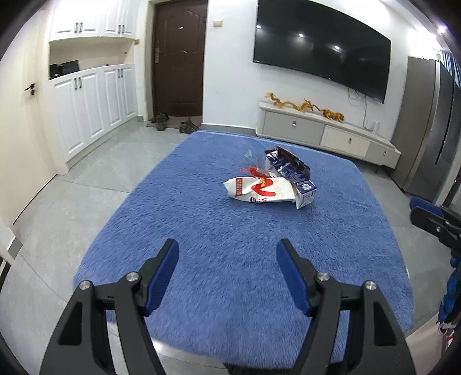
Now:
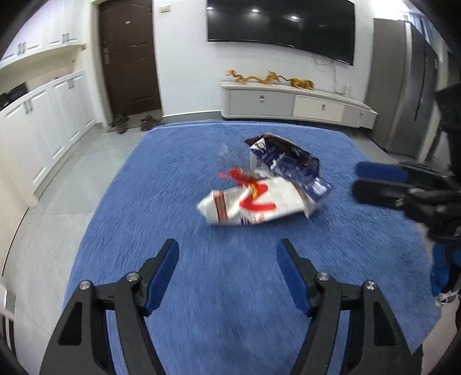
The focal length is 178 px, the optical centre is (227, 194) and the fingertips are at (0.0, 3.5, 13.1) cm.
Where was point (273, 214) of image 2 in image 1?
[272, 198]
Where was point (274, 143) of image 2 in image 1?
[284, 155]
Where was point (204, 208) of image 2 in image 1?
[227, 184]
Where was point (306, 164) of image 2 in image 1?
[303, 172]
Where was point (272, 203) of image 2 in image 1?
[273, 192]
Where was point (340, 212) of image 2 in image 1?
[325, 213]
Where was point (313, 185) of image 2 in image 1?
[303, 184]
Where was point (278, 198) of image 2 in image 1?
[278, 190]
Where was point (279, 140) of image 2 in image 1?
[288, 153]
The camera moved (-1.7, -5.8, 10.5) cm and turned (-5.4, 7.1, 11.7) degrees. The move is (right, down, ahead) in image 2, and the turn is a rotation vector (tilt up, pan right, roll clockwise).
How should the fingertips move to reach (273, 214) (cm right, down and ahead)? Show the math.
In image 1: (272, 198)
Lens distortion: small
With the camera's turn undone = (272, 198) rotated by (5.4, -7.1, -11.7) degrees = (248, 175)
Disparity in y = 175 - 214 = -39 px
Pixels from centre = 175 - 194 = -19 px
Depth = (focal length · move down - pixels from centre · move ahead) / disparity = (178 · (-5.8) - (-19) · 10.5) / (-39) = (-1032.4 - (-199.5)) / (-39) = -832.9 / (-39) = 21.4 cm
Right of the camera = (x - centre x) · depth / focal length = (273 - 227) · 21.4 / 178 = 5.5 cm
Down from the camera = (y - centre y) · depth / focal length = (214 - 194) · 21.4 / 178 = 2.4 cm
From the fingertips = (right, down, depth) - fingertips = (5.5, 2.4, 21.4) - (0.0, 3.5, 13.1) = (5.5, -1.1, 8.3) cm
Between the fingers? no
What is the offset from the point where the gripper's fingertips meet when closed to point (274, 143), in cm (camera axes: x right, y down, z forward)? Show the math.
In image 1: (284, 155)
Lens distortion: small
With the camera's turn undone = (284, 155) rotated by (5.4, -7.1, -11.7) degrees = (251, 130)
Disparity in x = 251 - 274 = -23 px
Pixels from centre = 251 - 227 = 24 px
Depth = (focal length · move right - pixels from centre · move ahead) / disparity = (178 · (-1.7) - 24 · 10.5) / (-23) = (-302.6 - 252) / (-23) = -554.6 / (-23) = 24.1 cm
Right of the camera ≈ 6.7 cm
Down from the camera ≈ -7.3 cm
From the fingertips = (right, down, depth) - fingertips = (6.7, -7.3, 24.1) - (0.0, 3.5, 13.1) = (6.7, -10.8, 11.0) cm
Between the fingers? no
